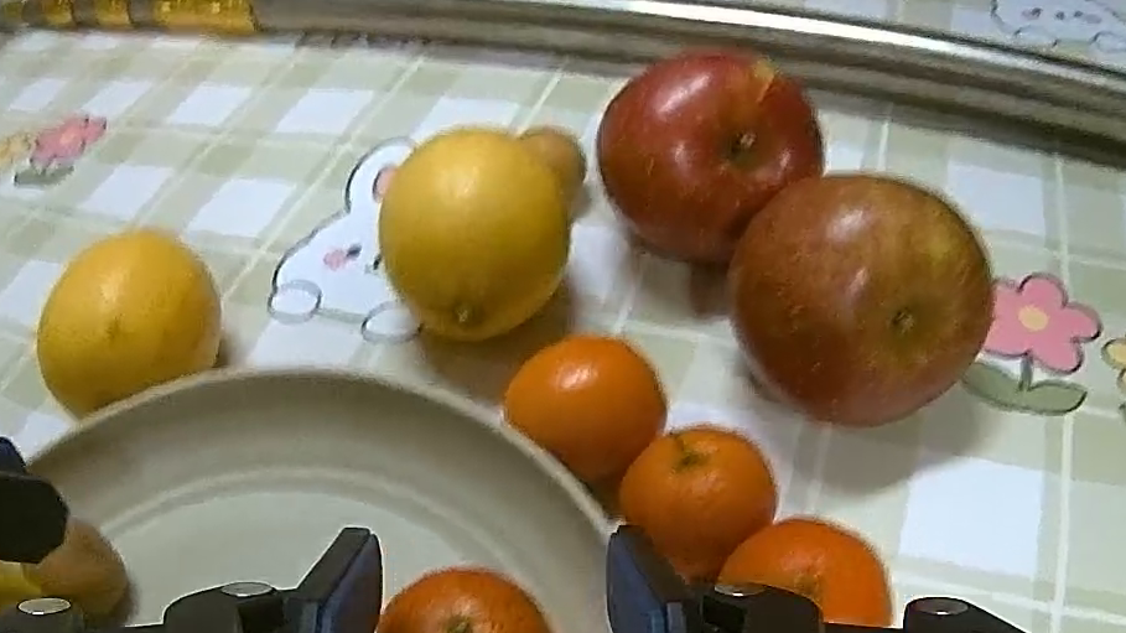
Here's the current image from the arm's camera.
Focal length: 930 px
Please state how far the small orange fruit at column 587, row 401 has to travel left/right, up/down and forward/back, in directions relative to the camera, to get to the lemon at column 471, row 222. [cm] 2.8 left, 4.5 up, 2.3 forward
Where the lemon at column 471, row 222 currently is, that's where the red apple at column 705, row 138 should go; what's the move in the camera's left/right, up/down and forward/back directions? [cm] 6.3 left, 2.5 down, 0.7 back
Is the gripper opening of 2 cm too narrow to fit around the lemon? Return a boolean. True
